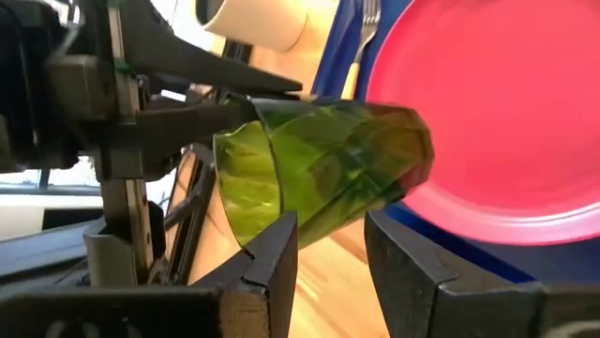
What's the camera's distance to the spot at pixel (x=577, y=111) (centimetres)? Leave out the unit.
22.8

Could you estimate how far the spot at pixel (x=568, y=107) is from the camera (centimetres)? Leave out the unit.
23.3

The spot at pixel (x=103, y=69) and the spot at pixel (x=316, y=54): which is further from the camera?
spot at pixel (x=316, y=54)

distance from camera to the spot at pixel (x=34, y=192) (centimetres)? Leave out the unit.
305.8

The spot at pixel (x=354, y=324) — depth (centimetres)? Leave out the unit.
36.4

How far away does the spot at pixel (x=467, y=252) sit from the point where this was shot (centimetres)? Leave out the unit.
27.9

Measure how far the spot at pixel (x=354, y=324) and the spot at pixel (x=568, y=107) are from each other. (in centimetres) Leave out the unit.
30.6

